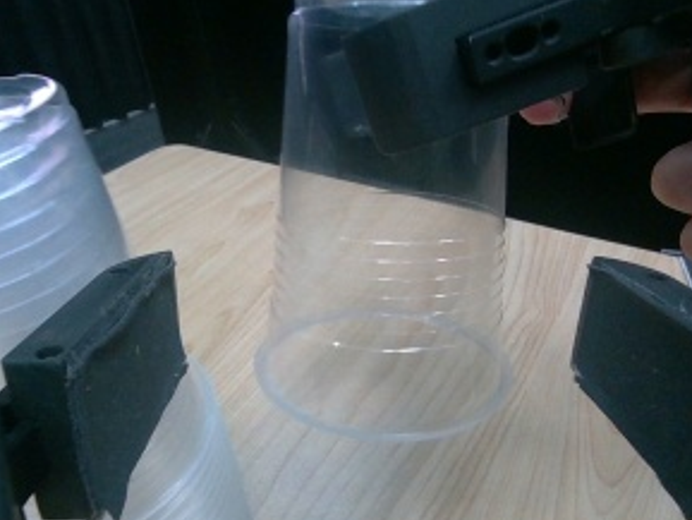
Distance of the spot at pixel <571, 394> relative to the spot at pixel <319, 444> in cm? Round it. Format: JSON
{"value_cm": 13}
How far is the spot at pixel <554, 73> from where the picture was taken in cm? Round it. Format: JSON
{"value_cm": 9}
I'd like to know which is nearer the camera: the spot at pixel <96, 121> or the spot at pixel <403, 288>. Format: JSON
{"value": "spot at pixel <403, 288>"}
The spot at pixel <537, 291> or the spot at pixel <319, 444>, farther from camera? Format: JSON
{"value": "spot at pixel <537, 291>"}
The spot at pixel <197, 216> is less than 86 centimetres from camera, true? Format: JSON
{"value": true}
what depth is the spot at pixel <571, 394> at
I need it in cm. Round it. Format: JSON
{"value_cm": 26}
